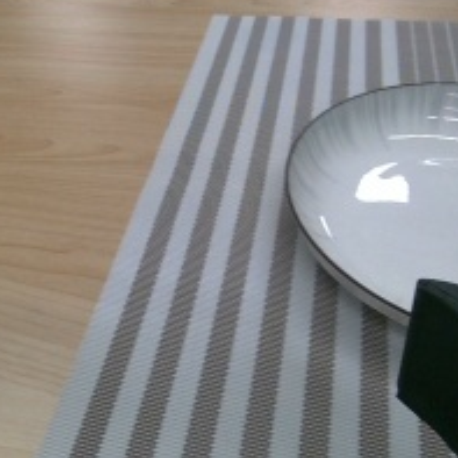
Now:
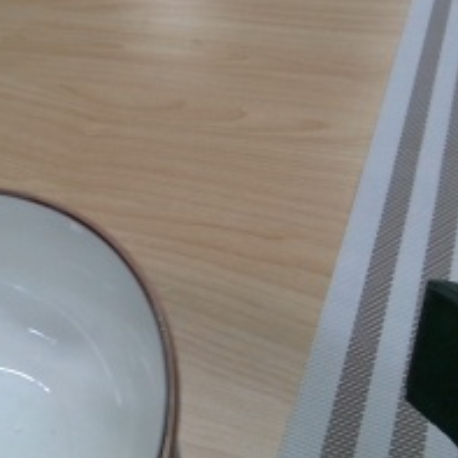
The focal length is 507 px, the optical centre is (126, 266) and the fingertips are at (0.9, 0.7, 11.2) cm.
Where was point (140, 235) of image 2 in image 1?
out of view
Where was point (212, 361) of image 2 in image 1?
out of view
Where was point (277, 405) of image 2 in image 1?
[47, 398]
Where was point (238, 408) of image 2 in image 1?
[12, 404]
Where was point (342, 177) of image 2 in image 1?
[127, 194]
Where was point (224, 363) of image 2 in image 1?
[5, 367]
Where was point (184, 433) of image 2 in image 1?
out of view
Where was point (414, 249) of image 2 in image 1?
[177, 251]
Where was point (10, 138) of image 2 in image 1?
out of view
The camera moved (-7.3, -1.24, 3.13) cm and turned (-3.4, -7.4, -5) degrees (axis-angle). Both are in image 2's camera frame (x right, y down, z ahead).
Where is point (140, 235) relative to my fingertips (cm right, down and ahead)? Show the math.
Match in image 1: out of view, so can't triangulate
Depth by eye ≈ 27.5 cm
Right of the camera = (x - centre x) · depth / focal length = (140 - 126) · 27.5 / 507 = 0.8 cm
Down from the camera = (y - centre y) · depth / focal length = (235 - 266) · 27.5 / 507 = -1.7 cm
Offset = (right, down, depth) - fingertips = (0.8, -1.7, 27.5) - (0.9, 0.7, 11.2) = (-0.1, -2.4, 16.3) cm
Is that point where the fingertips would close? no
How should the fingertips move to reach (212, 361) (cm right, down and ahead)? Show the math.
Match in image 1: out of view, so can't triangulate
Depth by eye ≈ 22.4 cm
Right of the camera = (x - centre x) · depth / focal length = (212 - 126) · 22.4 / 507 = 3.8 cm
Down from the camera = (y - centre y) · depth / focal length = (361 - 266) · 22.4 / 507 = 4.2 cm
Offset = (right, down, depth) - fingertips = (3.8, 4.2, 22.4) - (0.9, 0.7, 11.2) = (2.9, 3.5, 11.2) cm
Is that point where the fingertips would close? no
